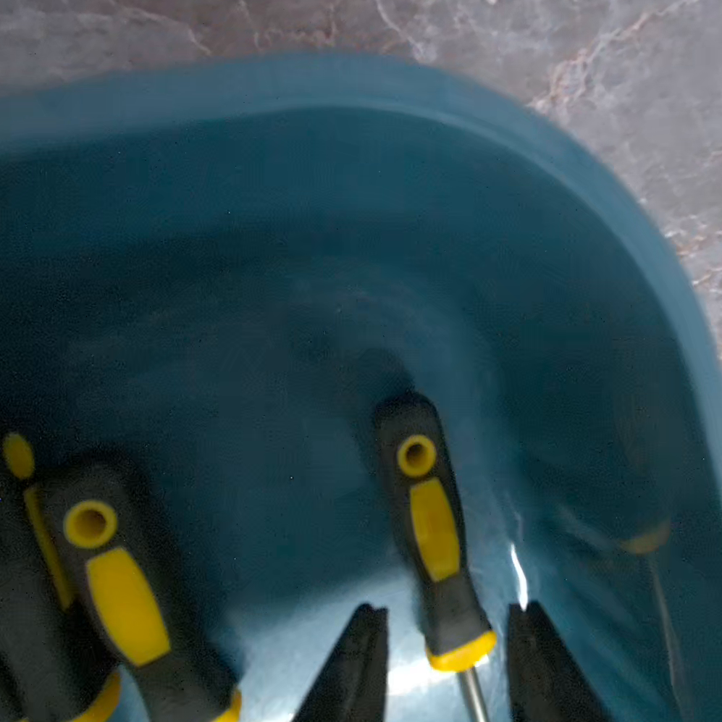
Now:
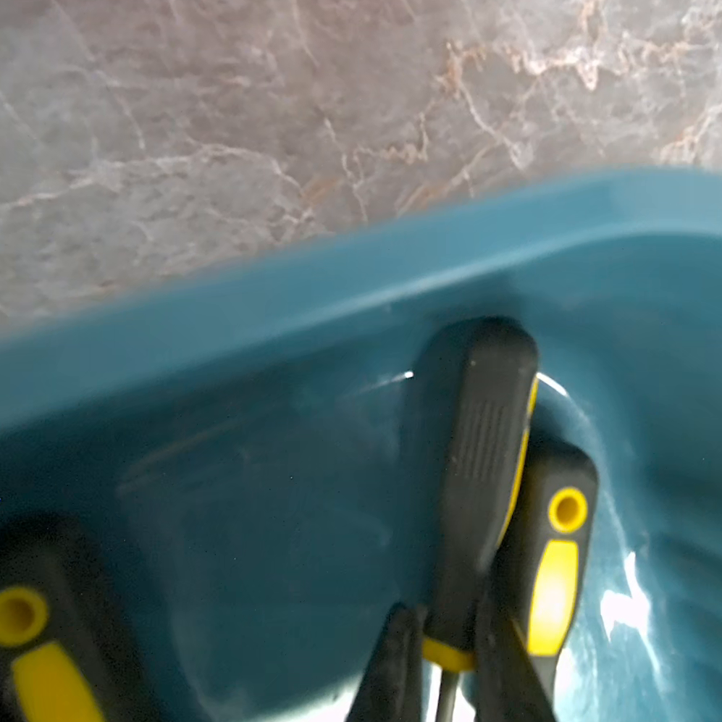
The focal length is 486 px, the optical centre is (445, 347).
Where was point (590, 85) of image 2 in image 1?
out of view
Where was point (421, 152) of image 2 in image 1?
[329, 39]
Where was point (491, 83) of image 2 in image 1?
out of view
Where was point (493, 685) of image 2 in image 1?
on the gripper
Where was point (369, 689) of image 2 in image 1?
on the gripper
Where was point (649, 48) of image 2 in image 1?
out of view
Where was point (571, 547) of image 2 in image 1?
moved
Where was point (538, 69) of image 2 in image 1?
out of view
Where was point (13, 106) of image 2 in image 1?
out of view
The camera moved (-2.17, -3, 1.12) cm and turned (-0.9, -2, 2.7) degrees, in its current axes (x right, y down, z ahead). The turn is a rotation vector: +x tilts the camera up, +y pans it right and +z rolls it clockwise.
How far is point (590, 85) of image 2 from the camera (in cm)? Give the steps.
In image 1: out of view, so can't triangulate
Depth ≈ 11.3 cm
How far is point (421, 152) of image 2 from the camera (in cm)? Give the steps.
In image 1: (329, 39)
Lens distortion: small, but non-square pixels can throw off triangulation
Depth ≈ 10.4 cm
